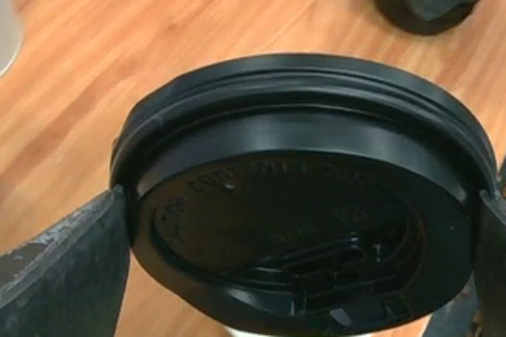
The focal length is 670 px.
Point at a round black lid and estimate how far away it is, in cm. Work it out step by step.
Pixel: (304, 192)
Opposite edges: (127, 197), (477, 197)
Apparent span = 477 − 127 = 350 px
True span ≈ 7.1 cm
Depth = focal length × true span ÷ apparent span = 670 × 7.1 ÷ 350 = 13.6 cm
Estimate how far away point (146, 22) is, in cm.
49.7
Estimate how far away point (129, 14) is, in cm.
49.8
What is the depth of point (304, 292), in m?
0.160
